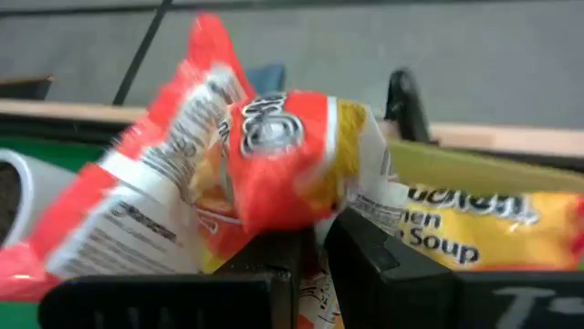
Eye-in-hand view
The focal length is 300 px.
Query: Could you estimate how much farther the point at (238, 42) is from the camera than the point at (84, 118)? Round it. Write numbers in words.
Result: One hundred seventeen centimetres.
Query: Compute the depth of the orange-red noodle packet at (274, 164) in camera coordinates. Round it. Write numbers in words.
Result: Seven centimetres.
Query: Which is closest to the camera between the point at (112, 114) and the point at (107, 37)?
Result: The point at (112, 114).
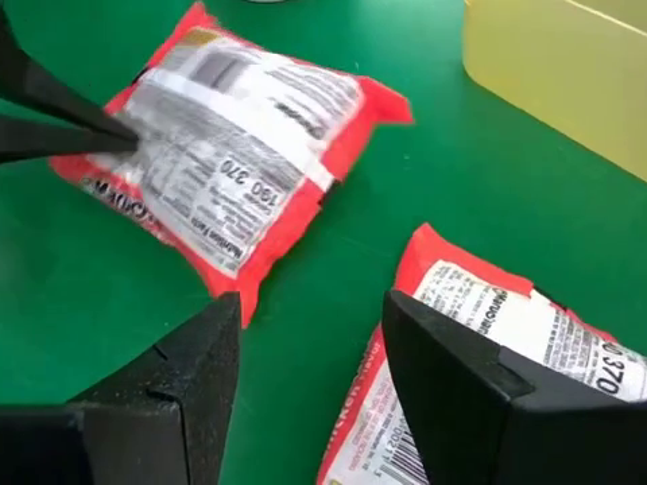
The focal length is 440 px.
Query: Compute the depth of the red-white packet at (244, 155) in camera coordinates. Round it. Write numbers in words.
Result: Eighteen centimetres.
